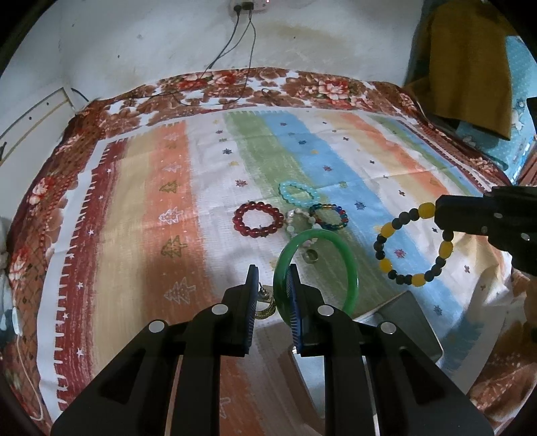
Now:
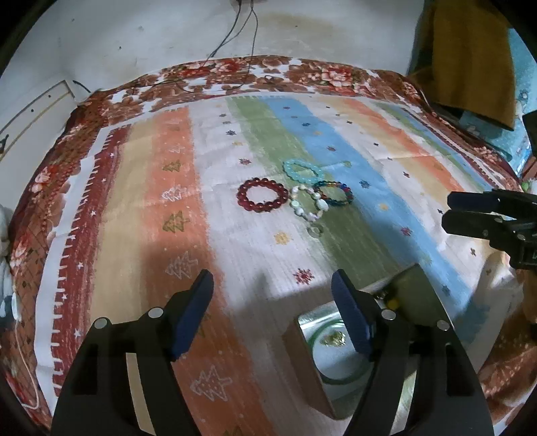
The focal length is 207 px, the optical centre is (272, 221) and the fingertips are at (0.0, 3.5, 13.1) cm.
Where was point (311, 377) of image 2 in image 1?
[303, 396]
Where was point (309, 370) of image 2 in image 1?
[301, 390]
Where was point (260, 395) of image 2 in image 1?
[257, 413]
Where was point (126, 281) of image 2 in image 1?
[126, 305]
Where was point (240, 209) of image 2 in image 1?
[236, 234]
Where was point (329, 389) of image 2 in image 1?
[319, 406]
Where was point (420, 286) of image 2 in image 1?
[409, 308]
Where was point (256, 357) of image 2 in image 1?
[253, 378]
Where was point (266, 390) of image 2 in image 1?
[263, 409]
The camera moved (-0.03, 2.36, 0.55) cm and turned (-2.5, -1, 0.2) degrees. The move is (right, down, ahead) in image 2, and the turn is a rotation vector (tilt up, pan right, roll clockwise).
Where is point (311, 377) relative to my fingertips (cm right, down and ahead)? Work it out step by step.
Same point in image 1: (303, 396)
Lens distortion: too large to triangulate
Estimated depth ≈ 11.7 cm
Right of the camera ≈ 2.9 cm
Down from the camera ≈ 11.3 cm
From the fingertips = (right, down, depth) − fingertips = (2.9, 11.3, 11.7) − (0.0, 3.5, 13.1) = (2.9, 7.8, -1.4) cm
Would closing now pinch that exact spot? no
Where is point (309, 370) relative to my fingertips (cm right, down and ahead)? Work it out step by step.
Same point in image 1: (301, 390)
Lens distortion: too large to triangulate
Estimated depth ≈ 12.2 cm
Right of the camera ≈ 2.7 cm
Down from the camera ≈ 11.0 cm
From the fingertips = (right, down, depth) − fingertips = (2.7, 11.0, 12.2) − (0.0, 3.5, 13.1) = (2.7, 7.5, -0.9) cm
Would closing now pinch that exact spot? no
